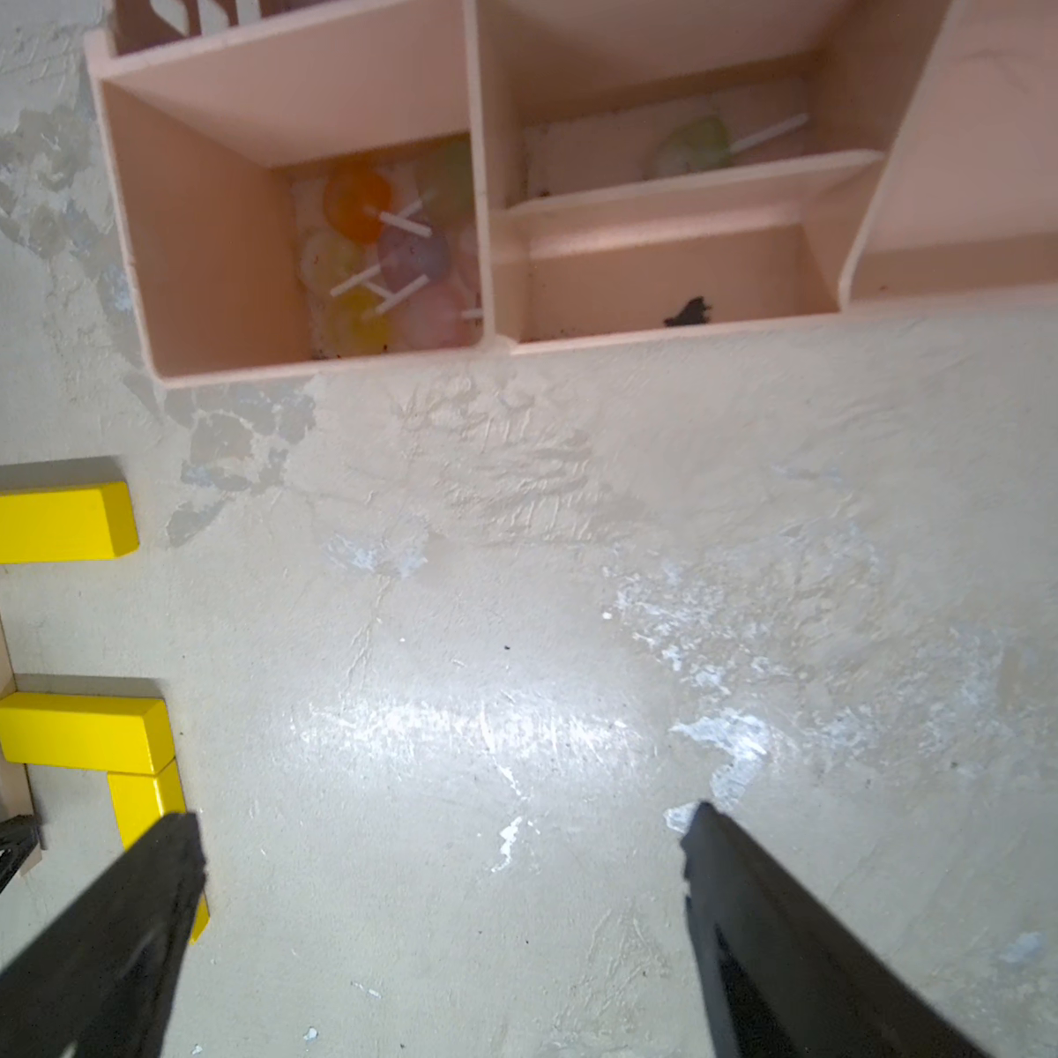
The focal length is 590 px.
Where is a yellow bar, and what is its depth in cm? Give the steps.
Pixel: (48, 523)
Opposite edges: (37, 490), (43, 562)
Size in the image = sqrt((43 - 37)**2 + (562 - 490)**2) = 72 px
Real size ~ 3.1 cm
Depth = focal length * real size / size in the image = 590 * 3.1 / 72 = 25.4 cm
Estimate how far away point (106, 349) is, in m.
0.25
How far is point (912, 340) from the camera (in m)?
0.18
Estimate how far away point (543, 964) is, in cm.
27.1
